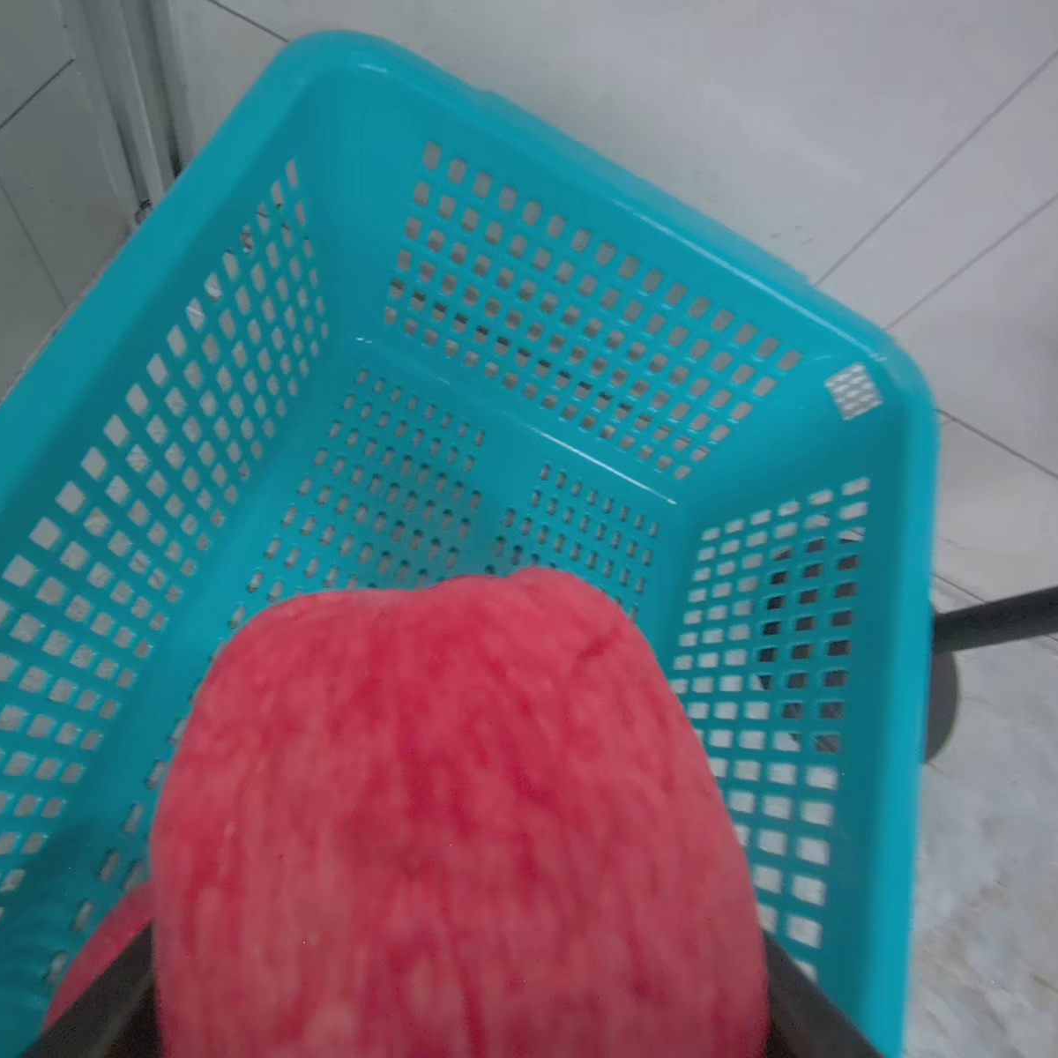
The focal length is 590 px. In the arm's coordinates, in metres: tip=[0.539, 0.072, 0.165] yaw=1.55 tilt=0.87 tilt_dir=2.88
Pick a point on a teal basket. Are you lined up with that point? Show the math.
Teal basket: pixel (417, 358)
Where the gripper would land, going straight down: (363, 833)
Error right in the picture: about 0.014 m
Error up in the picture: about 0.195 m
Picture right, in the arm's axes = (cos(yaw), sin(yaw)) = (cos(1.55), sin(1.55)) = (0.021, 1.000)
Picture up, in the arm's axes = (-sin(yaw), cos(yaw)) = (-1.000, 0.021)
Move = error right * picture right + error up * picture up = 0.014 * (0.021, 1.000) + 0.195 * (-1.000, 0.021) = (-0.195, 0.018) m
Target = tip + move = (0.539, 0.072) + (-0.195, 0.018) = (0.344, 0.090) m
Length of the move = sqrt((-0.195)^2 + 0.018^2) = 0.196 m
Lined up (within 0.02 m)? 0.196 >= 0.02, so no
